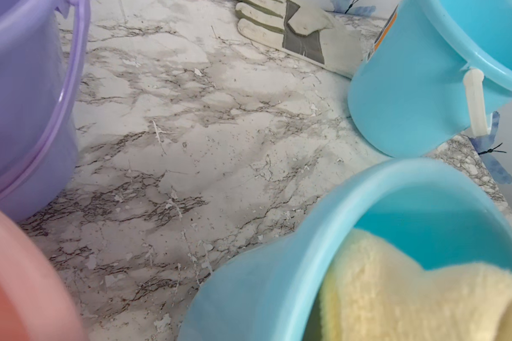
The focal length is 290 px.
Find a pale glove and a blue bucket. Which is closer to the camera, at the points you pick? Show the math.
Pale glove: at (287, 24), depth: about 49.9 cm
Blue bucket: at (459, 53), depth: about 29.1 cm
Comparison: 29.1 < 49.9
Answer: blue bucket
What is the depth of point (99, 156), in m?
0.303
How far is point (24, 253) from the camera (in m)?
0.096
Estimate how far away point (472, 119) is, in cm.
32.5
